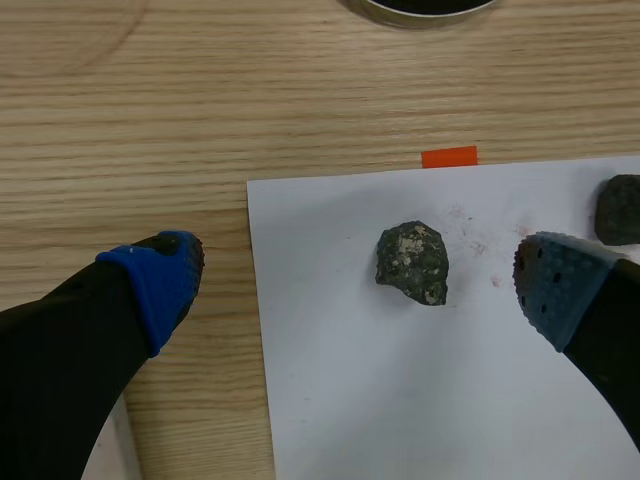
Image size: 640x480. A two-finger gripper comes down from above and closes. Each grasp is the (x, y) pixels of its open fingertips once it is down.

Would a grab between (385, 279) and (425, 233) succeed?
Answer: No

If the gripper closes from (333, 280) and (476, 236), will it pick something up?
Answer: Yes

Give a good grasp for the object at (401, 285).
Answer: [[362, 309], [450, 202]]

